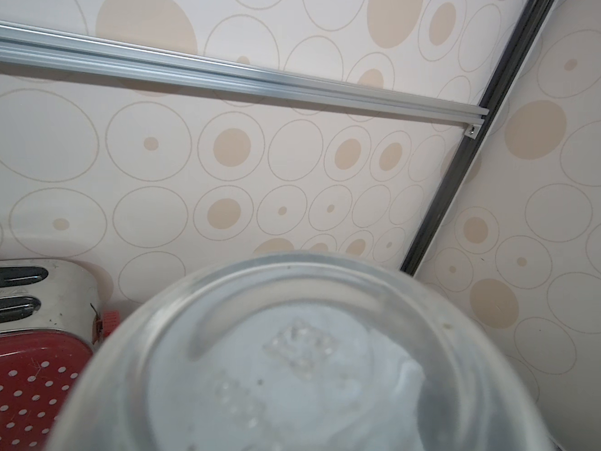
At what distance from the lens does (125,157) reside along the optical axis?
40.1 cm

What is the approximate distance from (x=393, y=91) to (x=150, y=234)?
46.1cm

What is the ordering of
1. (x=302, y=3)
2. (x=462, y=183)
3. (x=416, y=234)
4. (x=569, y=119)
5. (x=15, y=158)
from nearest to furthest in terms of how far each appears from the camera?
(x=15, y=158) → (x=302, y=3) → (x=569, y=119) → (x=462, y=183) → (x=416, y=234)

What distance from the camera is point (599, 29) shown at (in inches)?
20.44

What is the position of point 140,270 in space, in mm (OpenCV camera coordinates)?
(-264, 70, 500)

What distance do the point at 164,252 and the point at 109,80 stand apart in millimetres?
252

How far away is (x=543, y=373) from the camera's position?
2.040 ft

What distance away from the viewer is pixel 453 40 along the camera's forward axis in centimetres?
54.7

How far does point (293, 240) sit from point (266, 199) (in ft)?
0.398

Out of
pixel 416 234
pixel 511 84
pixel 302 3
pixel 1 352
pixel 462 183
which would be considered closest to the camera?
pixel 1 352

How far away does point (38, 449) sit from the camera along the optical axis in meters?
0.329

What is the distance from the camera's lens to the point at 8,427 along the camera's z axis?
301 mm

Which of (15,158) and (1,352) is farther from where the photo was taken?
(15,158)

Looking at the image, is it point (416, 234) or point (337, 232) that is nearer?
point (337, 232)

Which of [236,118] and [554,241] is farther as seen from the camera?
[554,241]

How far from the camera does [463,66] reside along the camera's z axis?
1.940 feet

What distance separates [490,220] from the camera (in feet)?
2.265

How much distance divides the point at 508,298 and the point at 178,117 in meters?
0.730

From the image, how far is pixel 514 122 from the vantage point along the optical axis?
637 mm

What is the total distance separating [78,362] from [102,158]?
0.229 metres

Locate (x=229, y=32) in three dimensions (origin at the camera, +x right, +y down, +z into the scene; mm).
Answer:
(-90, -226, 379)

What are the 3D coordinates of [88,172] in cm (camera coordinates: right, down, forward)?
(-27.4, -6.4, 38.9)

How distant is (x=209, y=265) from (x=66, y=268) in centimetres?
21.6
